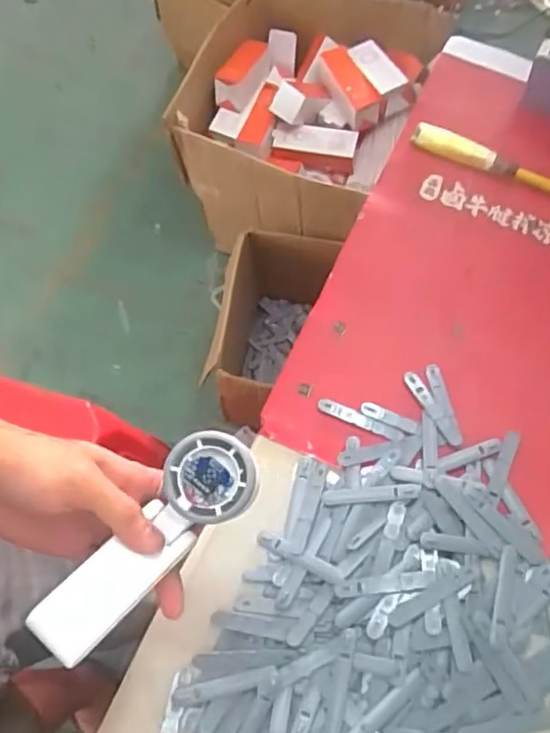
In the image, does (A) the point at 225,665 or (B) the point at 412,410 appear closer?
(A) the point at 225,665

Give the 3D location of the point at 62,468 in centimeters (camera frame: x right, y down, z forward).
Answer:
(-12.6, 6.1, 37.2)

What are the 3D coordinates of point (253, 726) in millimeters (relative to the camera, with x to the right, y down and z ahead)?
(-19, 320, 543)

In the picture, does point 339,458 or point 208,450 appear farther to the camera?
point 339,458

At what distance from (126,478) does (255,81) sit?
3.996 ft

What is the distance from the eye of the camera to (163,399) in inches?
58.12

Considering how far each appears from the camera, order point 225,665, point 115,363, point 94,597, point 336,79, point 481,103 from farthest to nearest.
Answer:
1. point 115,363
2. point 336,79
3. point 481,103
4. point 225,665
5. point 94,597

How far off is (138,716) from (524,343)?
53.6cm

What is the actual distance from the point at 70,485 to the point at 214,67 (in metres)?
1.27

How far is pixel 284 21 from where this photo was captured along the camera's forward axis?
1.47m

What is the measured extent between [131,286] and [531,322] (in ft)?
4.06

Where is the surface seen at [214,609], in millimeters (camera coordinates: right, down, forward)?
(-57, 230, 581)

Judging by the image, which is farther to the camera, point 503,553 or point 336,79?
point 336,79

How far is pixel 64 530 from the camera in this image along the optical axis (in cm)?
41.5

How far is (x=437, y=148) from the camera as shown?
78.9 centimetres

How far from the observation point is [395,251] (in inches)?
29.08

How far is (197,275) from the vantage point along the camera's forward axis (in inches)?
63.30

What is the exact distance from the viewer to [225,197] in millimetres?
1405

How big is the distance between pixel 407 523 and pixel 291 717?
0.20 meters

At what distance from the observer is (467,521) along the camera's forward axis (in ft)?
1.93

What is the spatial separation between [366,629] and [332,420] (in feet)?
0.69

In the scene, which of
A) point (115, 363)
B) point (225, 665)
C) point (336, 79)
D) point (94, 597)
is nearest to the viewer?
point (94, 597)

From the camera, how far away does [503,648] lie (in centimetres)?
53.5
